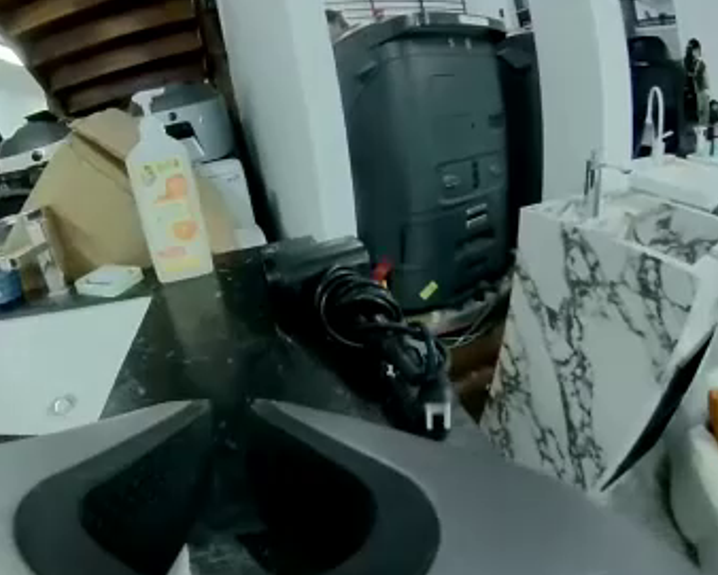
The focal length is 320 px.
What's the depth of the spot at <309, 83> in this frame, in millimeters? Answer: 691mm
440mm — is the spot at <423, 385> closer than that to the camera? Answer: Yep
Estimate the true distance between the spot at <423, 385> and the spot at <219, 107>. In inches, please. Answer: 63.4in
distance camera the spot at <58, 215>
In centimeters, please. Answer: 39.2cm
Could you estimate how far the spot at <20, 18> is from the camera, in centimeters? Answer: 71.5cm
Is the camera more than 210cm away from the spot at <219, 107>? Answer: Nope
